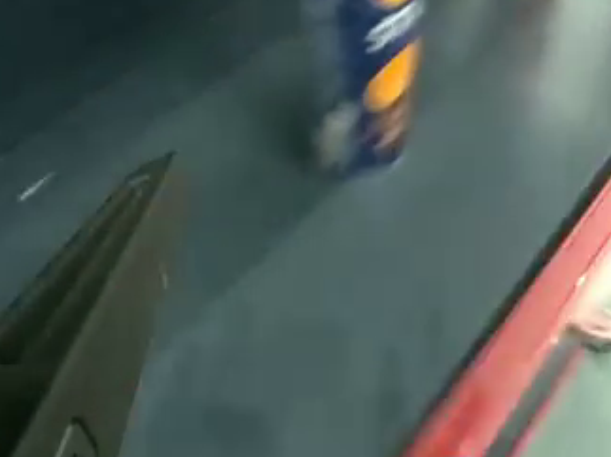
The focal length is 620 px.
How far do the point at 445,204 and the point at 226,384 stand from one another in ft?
0.591

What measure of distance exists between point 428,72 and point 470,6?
0.104m

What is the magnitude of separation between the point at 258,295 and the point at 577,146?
25.0 cm

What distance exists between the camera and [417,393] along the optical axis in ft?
1.096

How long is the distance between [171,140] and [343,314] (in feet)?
0.646

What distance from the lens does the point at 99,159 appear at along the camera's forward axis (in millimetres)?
461

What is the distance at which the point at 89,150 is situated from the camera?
17.77 inches

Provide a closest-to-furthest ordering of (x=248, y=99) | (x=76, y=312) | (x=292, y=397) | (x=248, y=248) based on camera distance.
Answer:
(x=76, y=312) < (x=292, y=397) < (x=248, y=248) < (x=248, y=99)

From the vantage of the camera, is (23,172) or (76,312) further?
(23,172)

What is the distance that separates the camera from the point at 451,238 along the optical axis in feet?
1.290

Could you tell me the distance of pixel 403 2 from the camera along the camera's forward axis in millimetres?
321

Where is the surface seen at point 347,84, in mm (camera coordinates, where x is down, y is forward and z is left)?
(-84, 359, -25)

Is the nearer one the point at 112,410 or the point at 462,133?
the point at 112,410

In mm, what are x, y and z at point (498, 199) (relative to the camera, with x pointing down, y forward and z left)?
(-20, 408, -131)

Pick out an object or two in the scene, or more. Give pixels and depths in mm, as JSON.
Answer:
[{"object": "blue can", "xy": [369, 25], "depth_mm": 325}]

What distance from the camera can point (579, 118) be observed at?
44.6 cm

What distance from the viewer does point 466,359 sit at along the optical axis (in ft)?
1.125

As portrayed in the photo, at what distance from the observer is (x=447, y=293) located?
369 mm
